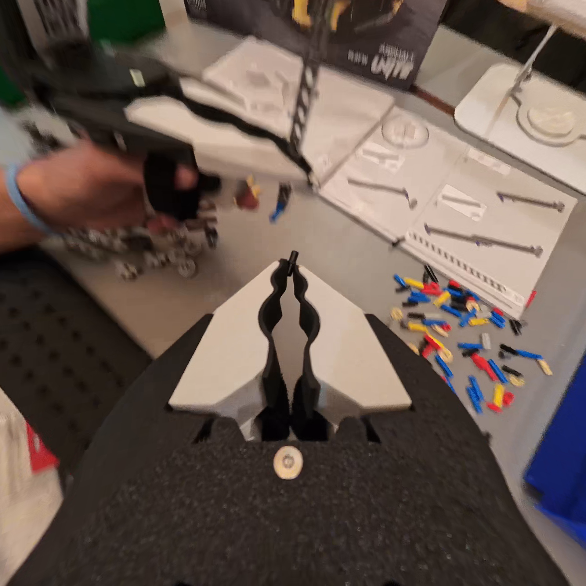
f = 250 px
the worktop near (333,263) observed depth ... 11 inches
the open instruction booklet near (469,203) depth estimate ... 12 inches
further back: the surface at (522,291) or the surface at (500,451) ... the surface at (522,291)
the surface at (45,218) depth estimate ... 8 inches
